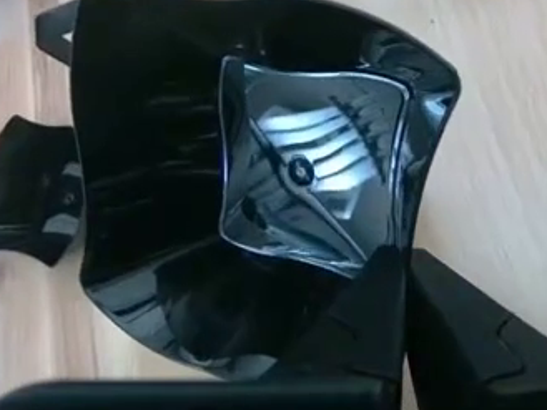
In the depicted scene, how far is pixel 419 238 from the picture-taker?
0.17 metres

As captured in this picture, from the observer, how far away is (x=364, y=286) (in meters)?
0.09

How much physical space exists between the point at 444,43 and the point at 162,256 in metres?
0.12

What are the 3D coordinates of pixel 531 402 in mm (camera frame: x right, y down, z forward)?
(23, 18, 46)

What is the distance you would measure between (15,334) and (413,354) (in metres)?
0.38

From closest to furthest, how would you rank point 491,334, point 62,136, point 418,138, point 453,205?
point 491,334, point 418,138, point 453,205, point 62,136

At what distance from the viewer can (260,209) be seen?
0.13 metres

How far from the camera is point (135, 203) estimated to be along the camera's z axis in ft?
0.44

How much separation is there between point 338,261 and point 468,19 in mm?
107

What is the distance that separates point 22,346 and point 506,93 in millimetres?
369

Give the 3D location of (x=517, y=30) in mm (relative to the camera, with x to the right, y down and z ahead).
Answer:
(82, -58, 167)

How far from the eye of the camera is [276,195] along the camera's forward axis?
5.01 inches

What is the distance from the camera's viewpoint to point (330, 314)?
75mm

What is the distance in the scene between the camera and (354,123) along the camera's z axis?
0.12 metres

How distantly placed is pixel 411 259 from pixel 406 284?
0.01 meters

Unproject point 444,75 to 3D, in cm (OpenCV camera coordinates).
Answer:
(3.8, -2.9, 11.3)

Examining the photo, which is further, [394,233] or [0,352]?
[0,352]

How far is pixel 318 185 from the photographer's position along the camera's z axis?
0.12 metres

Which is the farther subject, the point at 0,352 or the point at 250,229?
the point at 0,352

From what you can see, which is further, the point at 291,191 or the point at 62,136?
the point at 62,136

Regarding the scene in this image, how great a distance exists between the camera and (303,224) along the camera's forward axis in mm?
125

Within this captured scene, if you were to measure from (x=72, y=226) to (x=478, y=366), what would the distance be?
35.7 centimetres

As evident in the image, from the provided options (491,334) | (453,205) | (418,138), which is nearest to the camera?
(491,334)
